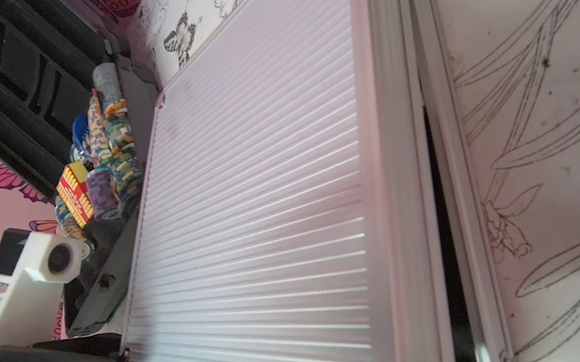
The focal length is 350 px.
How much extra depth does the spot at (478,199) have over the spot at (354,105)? Approximately 35 millimeters
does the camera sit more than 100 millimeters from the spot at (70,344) Yes
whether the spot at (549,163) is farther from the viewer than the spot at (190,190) No
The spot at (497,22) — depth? Approximately 168 millimeters
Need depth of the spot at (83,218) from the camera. Approximately 475 millimeters
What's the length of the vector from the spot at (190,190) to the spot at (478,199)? Approximately 155 millimeters
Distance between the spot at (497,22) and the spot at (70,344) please Approximately 324 millimeters
